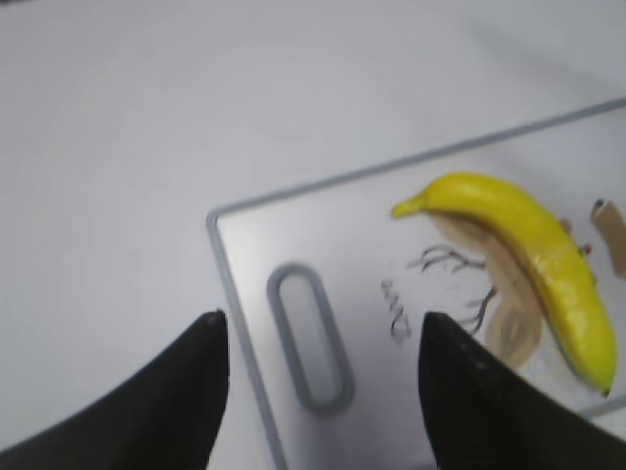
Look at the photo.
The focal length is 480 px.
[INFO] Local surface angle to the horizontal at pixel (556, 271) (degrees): 13 deg
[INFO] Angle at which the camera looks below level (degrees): 79 deg
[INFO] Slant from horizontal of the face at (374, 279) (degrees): 1 deg
